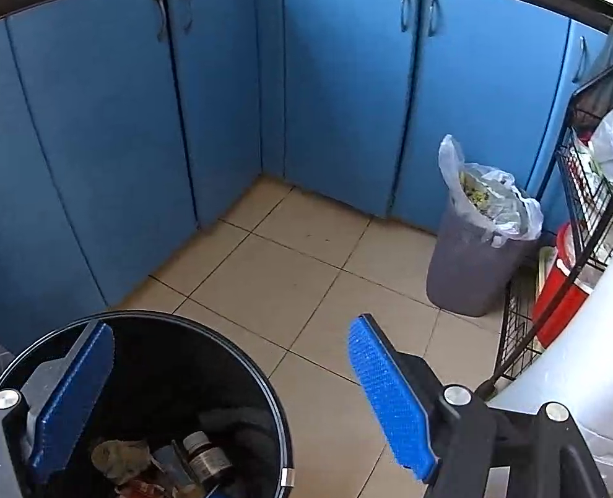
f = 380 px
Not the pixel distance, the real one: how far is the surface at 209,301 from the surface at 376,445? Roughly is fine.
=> About 54 cm
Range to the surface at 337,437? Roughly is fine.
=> About 72 cm
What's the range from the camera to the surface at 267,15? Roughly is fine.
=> About 92 cm
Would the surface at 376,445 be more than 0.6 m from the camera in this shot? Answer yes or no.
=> Yes
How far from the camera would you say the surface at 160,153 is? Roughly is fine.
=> About 81 cm
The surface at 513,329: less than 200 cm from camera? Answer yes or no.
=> Yes
